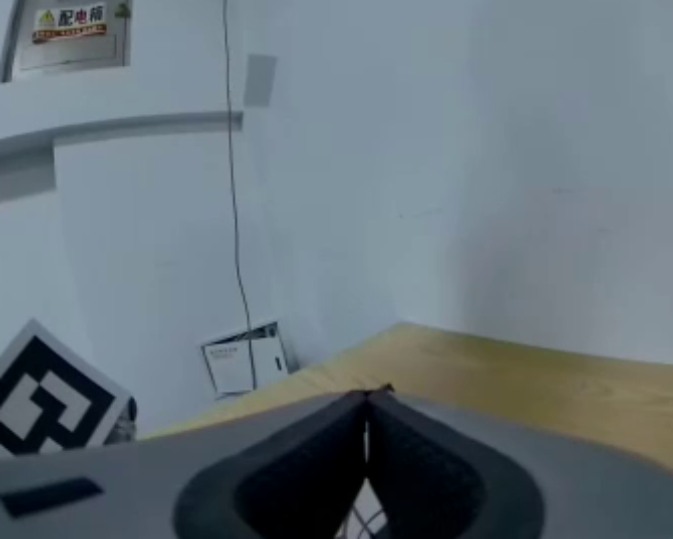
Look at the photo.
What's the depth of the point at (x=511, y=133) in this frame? 37.5 cm
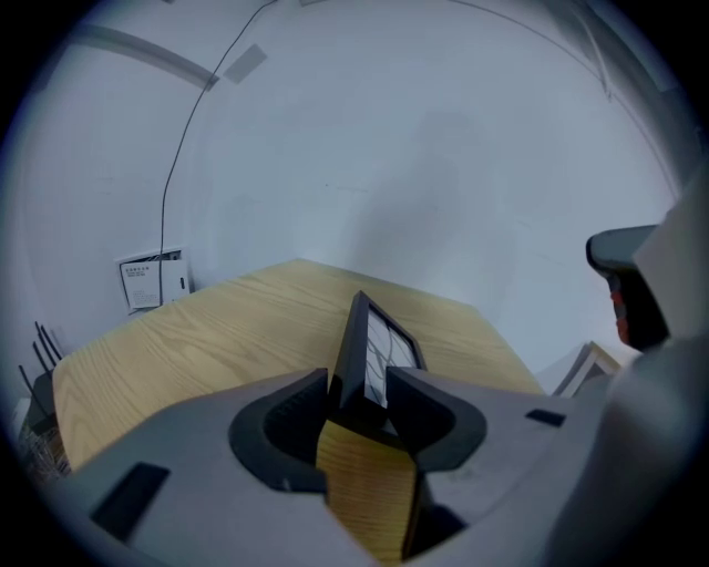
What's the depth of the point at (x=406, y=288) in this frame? 47.8 cm
